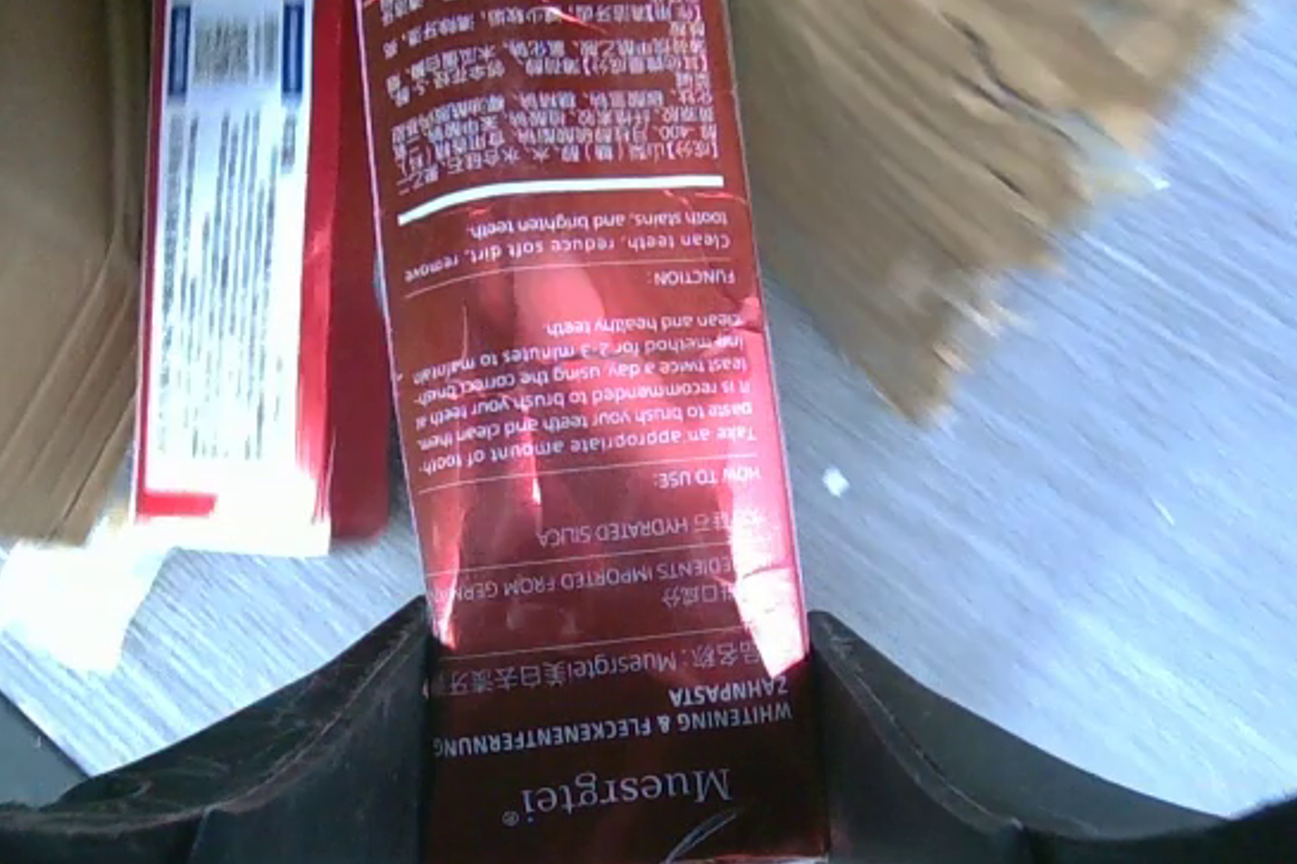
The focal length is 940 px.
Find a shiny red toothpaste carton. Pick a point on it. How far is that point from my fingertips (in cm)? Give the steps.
Where the fingertips would meet: at (623, 628), depth: about 14.9 cm
Shiny red toothpaste carton: at (624, 736), depth: about 12.3 cm
Forward = object depth - fingertip depth = 12.3 - 14.9 = -2.6 cm
Right of the fingertips: about 0.1 cm
Down from the fingertips: about 1.1 cm
Total distance = sqrt(forward^2 + right^2 + down^2) = sqrt((-2.6)^2 + 0.1^2 + 1.1^2) = 2.8 cm
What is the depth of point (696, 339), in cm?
13.4
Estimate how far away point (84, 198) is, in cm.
20.7
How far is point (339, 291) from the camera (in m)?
0.208
